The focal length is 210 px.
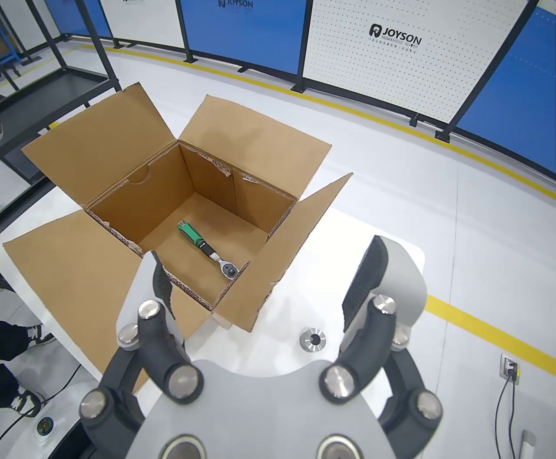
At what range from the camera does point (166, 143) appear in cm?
44.9

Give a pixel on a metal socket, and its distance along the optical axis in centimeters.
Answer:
(311, 340), 40.5 centimeters

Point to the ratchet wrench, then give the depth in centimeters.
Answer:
(207, 248), 47.4 centimeters

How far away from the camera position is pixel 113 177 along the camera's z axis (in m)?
0.391

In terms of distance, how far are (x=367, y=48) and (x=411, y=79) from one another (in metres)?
0.455

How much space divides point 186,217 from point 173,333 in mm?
493

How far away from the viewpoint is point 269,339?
40.7 centimetres

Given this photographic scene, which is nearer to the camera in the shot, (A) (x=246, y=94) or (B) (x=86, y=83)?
(B) (x=86, y=83)

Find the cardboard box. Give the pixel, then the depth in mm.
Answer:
[79,260], 289 mm

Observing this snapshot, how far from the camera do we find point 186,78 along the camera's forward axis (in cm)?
226.2

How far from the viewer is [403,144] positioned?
1.762 meters

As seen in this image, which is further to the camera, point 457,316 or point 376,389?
point 457,316

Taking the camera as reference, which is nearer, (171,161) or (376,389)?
(376,389)

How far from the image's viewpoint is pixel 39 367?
34.25 inches

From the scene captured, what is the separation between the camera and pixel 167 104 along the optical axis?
1.972 m

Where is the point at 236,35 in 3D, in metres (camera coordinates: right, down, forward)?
(-0.311, -2.059, 2.055)

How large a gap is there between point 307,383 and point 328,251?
0.462 metres

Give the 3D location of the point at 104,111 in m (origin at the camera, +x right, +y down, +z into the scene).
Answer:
(-0.290, -0.217, 0.357)

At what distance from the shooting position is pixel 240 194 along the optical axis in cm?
46.3

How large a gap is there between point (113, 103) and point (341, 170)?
150.0cm
